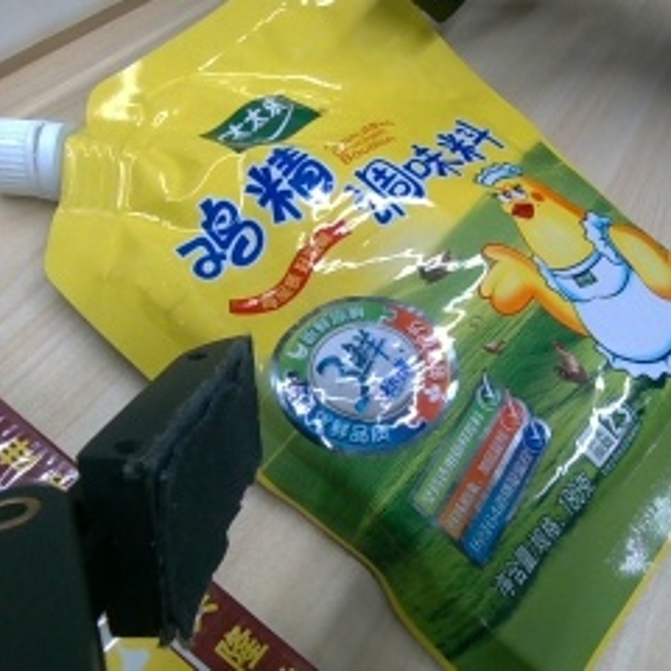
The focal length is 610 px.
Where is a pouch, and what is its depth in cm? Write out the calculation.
Pixel: (387, 280)
Opposite edges: (138, 62), (664, 556)
Span in pixels = √((664 − 138)² + (556 − 62)²) = 722 px
True span ≈ 20.0 cm
Distance = focal length × true span ÷ span in pixels = 610 × 20.0 ÷ 722 = 16.9 cm
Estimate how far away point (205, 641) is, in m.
0.101
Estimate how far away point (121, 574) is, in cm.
6.2
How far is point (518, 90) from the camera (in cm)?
24.5
